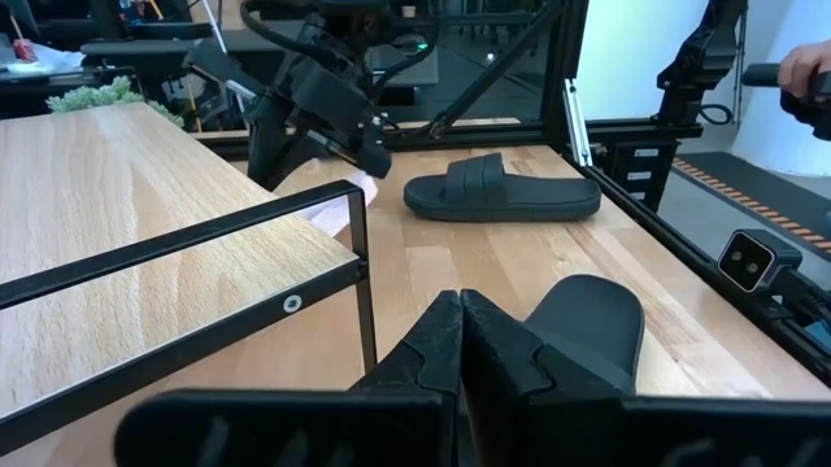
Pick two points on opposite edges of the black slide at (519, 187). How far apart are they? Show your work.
Physical size: about 23.6 cm
Opposite edges: (404, 187), (597, 187)
Size in the image = 597 - 404 = 193 px
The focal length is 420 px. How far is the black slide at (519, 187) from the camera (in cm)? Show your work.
Depth = focal length * physical size / size in the image = 420 * 23.6 / 193 = 51.4 cm
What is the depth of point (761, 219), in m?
2.435
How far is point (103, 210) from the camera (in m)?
0.227
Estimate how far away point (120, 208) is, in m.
0.229
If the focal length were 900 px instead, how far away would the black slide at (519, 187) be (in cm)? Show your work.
Depth = focal length * physical size / size in the image = 900 * 23.6 / 193 = 110.1 cm
